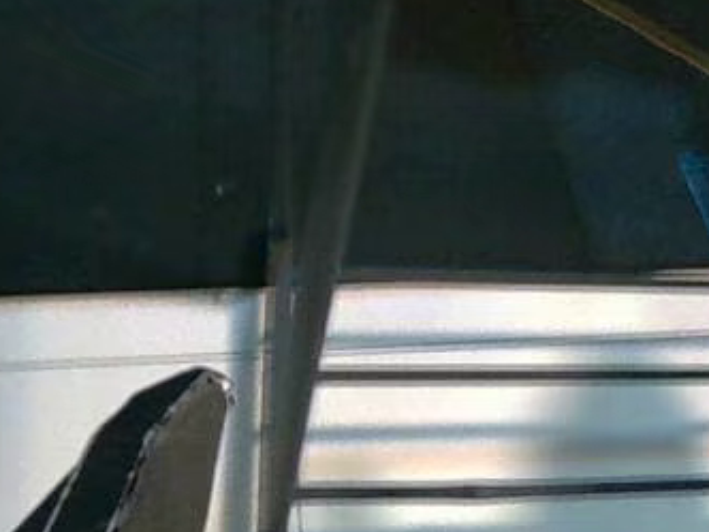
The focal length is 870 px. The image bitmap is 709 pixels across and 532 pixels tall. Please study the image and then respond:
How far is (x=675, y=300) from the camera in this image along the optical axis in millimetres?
927

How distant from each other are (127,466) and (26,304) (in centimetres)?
84.9

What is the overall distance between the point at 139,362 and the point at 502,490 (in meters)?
0.361

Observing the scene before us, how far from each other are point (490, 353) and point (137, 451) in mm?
800

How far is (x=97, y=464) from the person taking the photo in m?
0.085

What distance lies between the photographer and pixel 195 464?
10.2cm

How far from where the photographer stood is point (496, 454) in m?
0.808

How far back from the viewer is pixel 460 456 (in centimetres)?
80.4

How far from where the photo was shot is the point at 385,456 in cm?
79.9

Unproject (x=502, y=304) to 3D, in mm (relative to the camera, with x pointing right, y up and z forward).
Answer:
(156, -40, 904)

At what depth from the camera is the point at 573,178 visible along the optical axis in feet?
3.393

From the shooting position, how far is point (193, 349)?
2.807 feet

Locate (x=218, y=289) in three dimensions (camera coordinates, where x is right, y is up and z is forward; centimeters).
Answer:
(-13.5, -2.4, 90.2)

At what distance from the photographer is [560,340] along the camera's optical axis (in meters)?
0.881

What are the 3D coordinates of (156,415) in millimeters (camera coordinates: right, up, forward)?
(-21, -16, 94)
